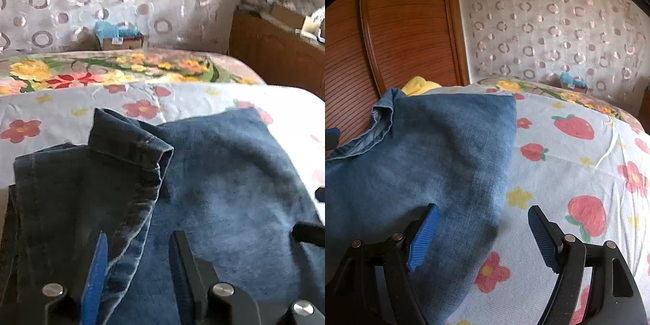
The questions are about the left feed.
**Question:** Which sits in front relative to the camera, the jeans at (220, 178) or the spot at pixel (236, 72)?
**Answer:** jeans at (220, 178)

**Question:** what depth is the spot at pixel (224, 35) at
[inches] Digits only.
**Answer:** 83

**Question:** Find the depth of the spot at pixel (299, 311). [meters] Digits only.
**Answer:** 0.06

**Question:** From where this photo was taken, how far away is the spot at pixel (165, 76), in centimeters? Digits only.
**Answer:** 117

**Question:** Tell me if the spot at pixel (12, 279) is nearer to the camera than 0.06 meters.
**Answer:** no

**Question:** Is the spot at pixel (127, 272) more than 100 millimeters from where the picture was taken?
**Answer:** yes

